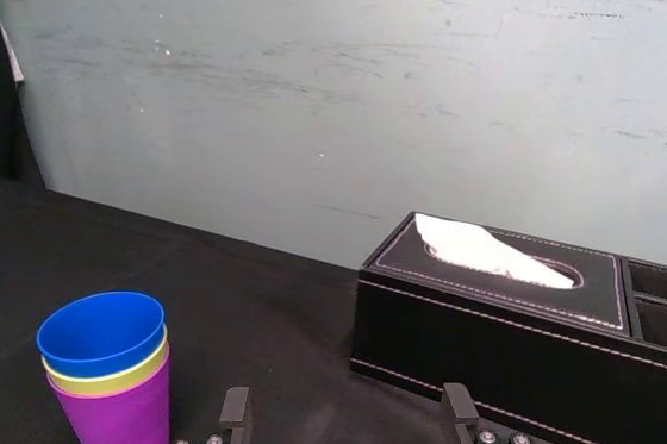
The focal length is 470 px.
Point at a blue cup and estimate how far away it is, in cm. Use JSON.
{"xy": [101, 332], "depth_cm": 28.2}
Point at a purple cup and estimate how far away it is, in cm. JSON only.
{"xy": [117, 432], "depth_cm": 24.8}
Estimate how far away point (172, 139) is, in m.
0.907
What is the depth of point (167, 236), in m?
0.581
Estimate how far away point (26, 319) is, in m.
0.420
